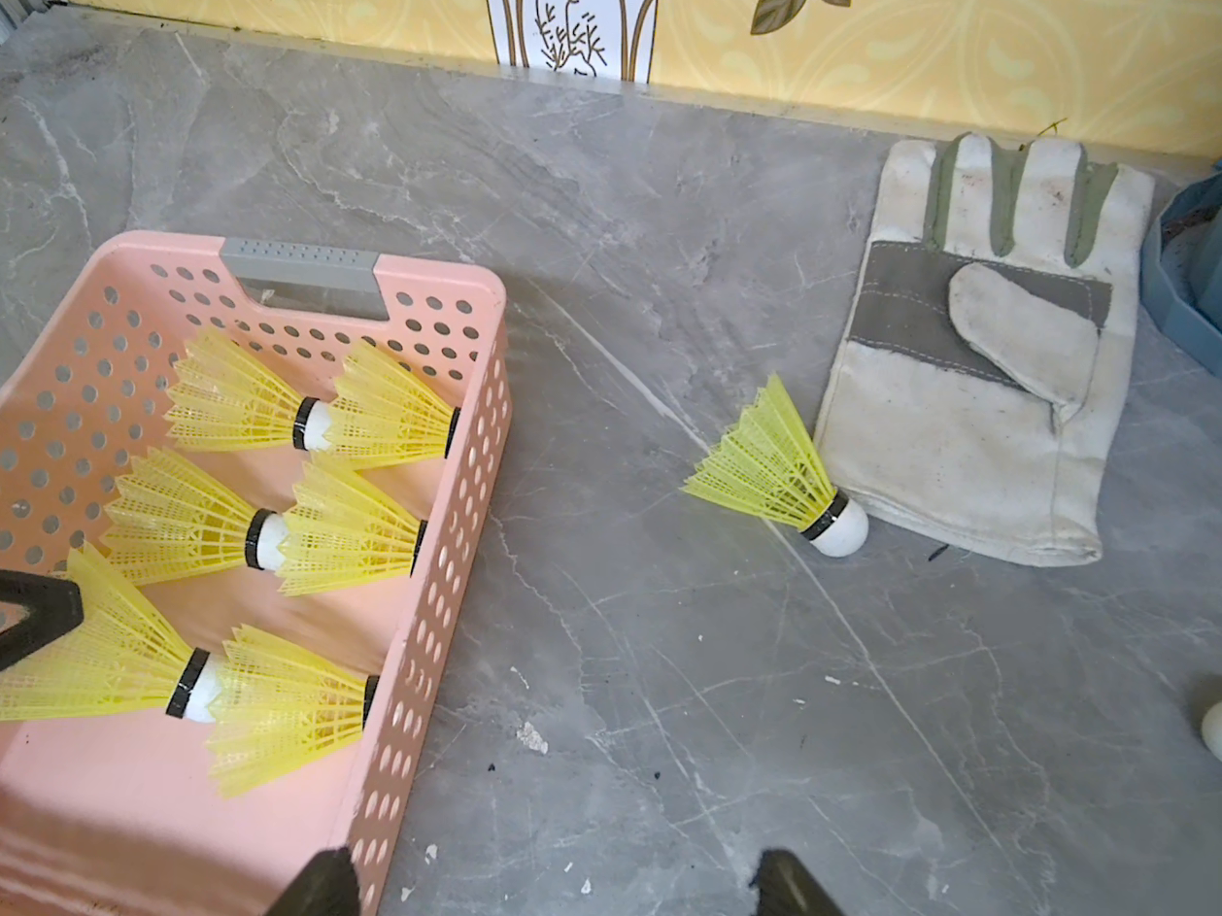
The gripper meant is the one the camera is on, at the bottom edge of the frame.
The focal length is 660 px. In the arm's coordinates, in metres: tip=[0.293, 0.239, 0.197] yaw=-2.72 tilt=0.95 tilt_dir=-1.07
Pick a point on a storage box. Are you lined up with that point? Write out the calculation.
Storage box: at (90, 832)
Going straight down, the gripper lands at: (593, 886)
Gap right in the image ≈ -0.221 m
Gap up in the image ≈ 0.016 m
Image right, in the arm's axes = (cos(yaw), sin(yaw)) = (cos(-2.72), sin(-2.72)) = (-0.912, -0.409)
Image up, in the arm's axes = (-sin(yaw), cos(yaw)) = (0.409, -0.912)
Move = gap right * image right + gap up * image up = -0.221 * (-0.912, -0.409) + 0.016 * (0.409, -0.912) = (0.208, 0.076) m
Target = tip + move = (0.293, 0.239) + (0.208, 0.076) = (0.501, 0.315) m
Distance to move = sqrt(0.208^2 + 0.076^2) = 0.221 m
Lined up (within 0.02 m)? 0.221 >= 0.02, so no
